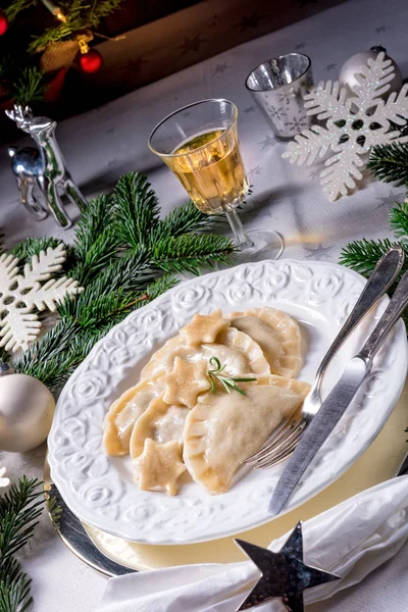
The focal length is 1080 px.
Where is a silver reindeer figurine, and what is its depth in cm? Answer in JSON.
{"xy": [43, 168], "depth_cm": 108.5}
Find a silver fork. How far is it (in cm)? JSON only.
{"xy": [314, 398], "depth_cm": 74.9}
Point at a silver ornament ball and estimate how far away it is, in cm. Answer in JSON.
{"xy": [362, 61], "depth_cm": 100.0}
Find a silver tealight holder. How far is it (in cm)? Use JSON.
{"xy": [283, 92], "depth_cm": 100.5}
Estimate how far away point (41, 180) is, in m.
1.09
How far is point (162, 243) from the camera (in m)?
0.97
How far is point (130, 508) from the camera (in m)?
0.74
